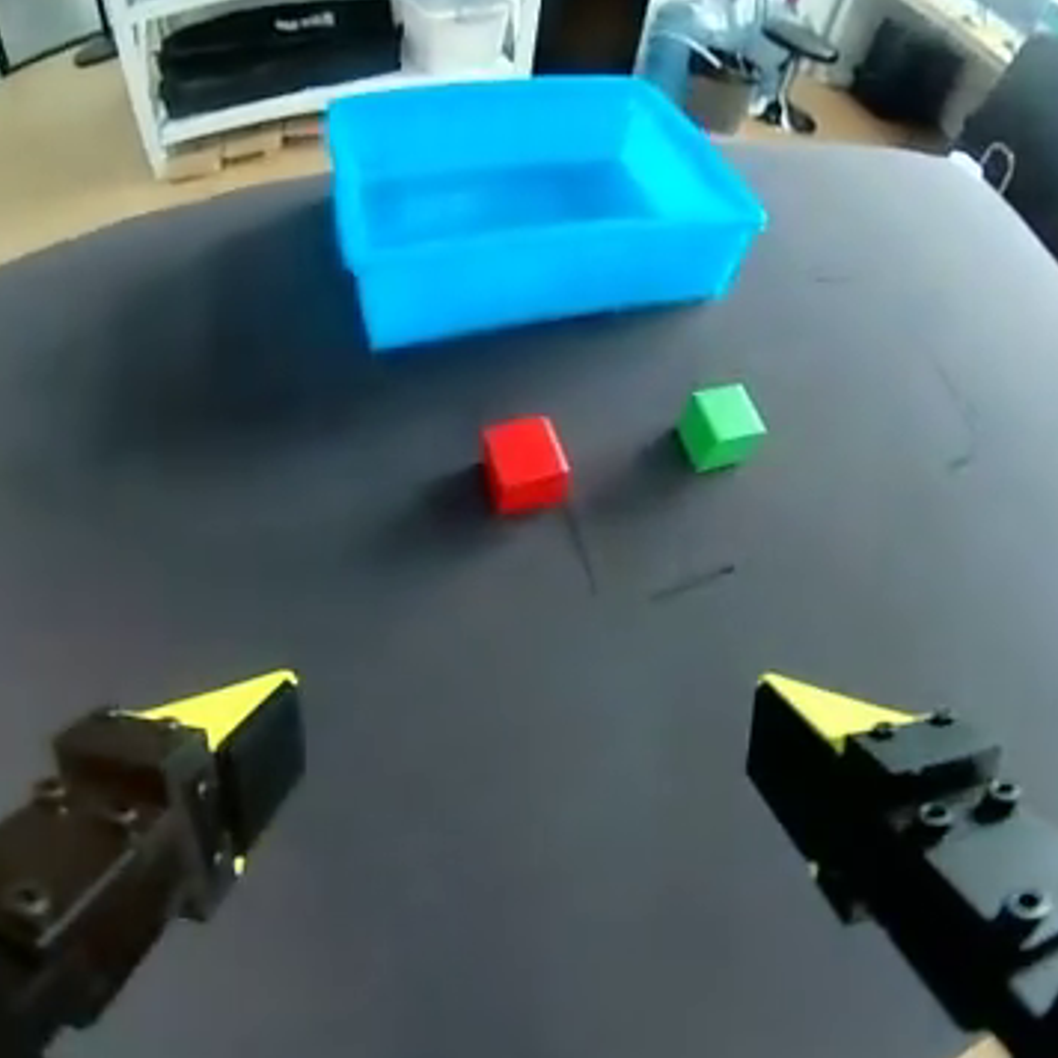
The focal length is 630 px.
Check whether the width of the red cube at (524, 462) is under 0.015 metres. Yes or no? no
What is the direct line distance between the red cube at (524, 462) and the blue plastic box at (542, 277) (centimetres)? 10.3
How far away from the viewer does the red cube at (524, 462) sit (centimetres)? 26.9
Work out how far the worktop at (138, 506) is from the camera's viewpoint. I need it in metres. 0.266
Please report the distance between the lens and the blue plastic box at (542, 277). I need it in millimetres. 312
